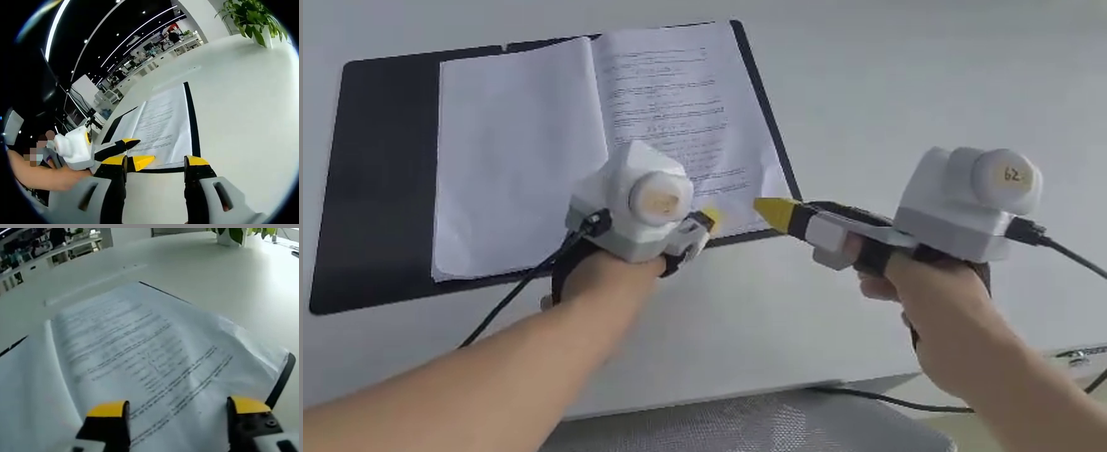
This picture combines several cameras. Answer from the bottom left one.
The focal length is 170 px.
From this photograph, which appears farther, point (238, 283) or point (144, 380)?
point (238, 283)

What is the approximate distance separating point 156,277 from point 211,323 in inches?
8.42

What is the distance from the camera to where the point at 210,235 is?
0.870m

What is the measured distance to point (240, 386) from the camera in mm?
120

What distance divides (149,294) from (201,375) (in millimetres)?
181

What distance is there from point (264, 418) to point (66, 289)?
483 millimetres

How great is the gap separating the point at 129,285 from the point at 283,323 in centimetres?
28.2

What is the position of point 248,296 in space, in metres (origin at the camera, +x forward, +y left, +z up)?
(0.239, -0.165, 0.072)

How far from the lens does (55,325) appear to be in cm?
24.1

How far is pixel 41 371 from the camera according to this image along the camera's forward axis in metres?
0.171

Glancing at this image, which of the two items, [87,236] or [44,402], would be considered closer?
[44,402]

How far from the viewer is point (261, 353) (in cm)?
13.8

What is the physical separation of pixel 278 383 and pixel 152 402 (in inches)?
4.52

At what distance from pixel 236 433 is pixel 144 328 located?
15.8cm

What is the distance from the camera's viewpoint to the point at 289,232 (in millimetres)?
1148

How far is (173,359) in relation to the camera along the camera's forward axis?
0.157m

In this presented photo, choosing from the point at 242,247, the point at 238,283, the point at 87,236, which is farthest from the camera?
the point at 87,236

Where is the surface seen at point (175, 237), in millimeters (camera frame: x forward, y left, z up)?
(868, -140, 618)

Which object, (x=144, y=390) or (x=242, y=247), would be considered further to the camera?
(x=242, y=247)

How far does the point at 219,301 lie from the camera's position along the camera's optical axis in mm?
239

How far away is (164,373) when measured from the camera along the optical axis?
0.147 meters

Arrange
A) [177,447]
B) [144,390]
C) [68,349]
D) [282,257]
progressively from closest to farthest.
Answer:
[177,447]
[144,390]
[68,349]
[282,257]

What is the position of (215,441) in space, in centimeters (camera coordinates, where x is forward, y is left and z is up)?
(9.4, -4.2, -7.1)
